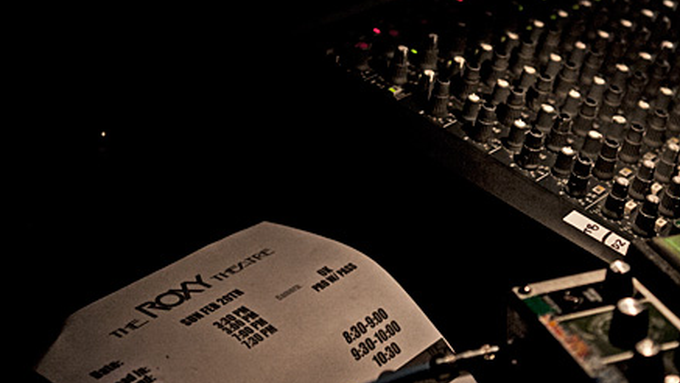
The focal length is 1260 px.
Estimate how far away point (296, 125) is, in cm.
85.2
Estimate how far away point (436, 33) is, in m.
0.873
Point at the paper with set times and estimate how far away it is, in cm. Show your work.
Location: (237, 335)
Opposite edges: (44, 375), (411, 301)
Apparent span = sqrt((411 - 44)^2 + (375 - 301)^2) = 374 px
True span: about 21.0 cm
Distance from the camera = focal length * true span / apparent span = 1260 * 21.0 / 374 = 70.7 cm
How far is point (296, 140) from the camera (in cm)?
85.6
